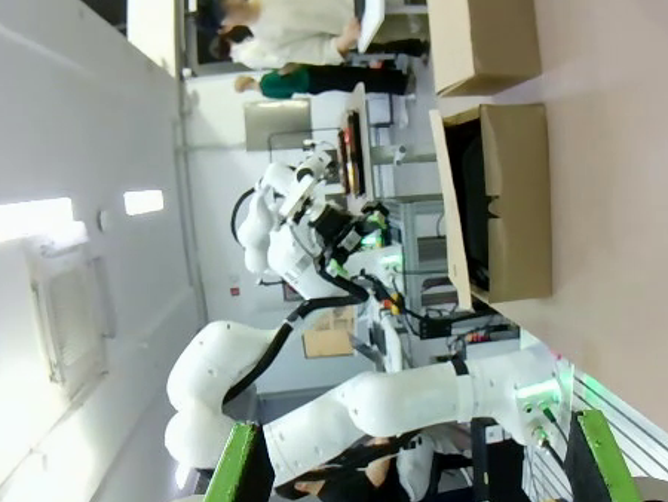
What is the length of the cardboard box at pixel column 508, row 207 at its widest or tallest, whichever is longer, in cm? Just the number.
23.9
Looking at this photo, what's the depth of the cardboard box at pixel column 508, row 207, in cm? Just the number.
63.1
